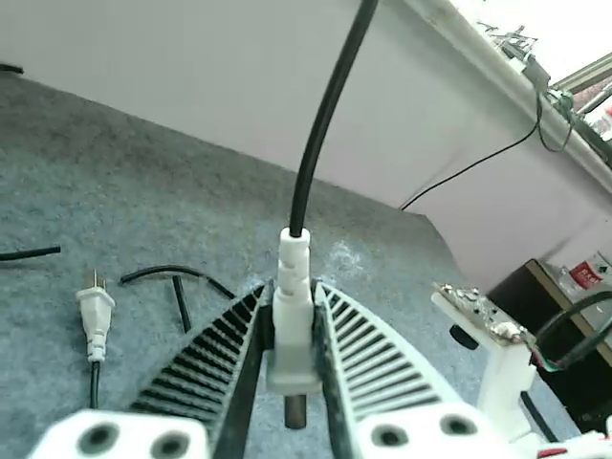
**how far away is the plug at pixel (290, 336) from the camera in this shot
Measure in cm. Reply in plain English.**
Seen from the camera, the plug at pixel (290, 336) lies at a depth of 11.5cm.

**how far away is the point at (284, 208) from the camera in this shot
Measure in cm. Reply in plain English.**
Seen from the camera, the point at (284, 208) lies at a depth of 49.5cm.

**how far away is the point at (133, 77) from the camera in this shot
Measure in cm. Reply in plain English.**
Seen from the camera, the point at (133, 77) lies at a depth of 40.3cm.

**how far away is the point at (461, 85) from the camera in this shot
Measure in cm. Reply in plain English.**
Seen from the camera, the point at (461, 85) lies at a depth of 54.0cm.

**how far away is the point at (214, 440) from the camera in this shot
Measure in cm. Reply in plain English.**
Seen from the camera, the point at (214, 440) lies at a depth of 7.4cm.

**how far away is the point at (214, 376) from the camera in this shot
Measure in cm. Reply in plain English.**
Seen from the camera, the point at (214, 376) lies at a depth of 9.1cm.

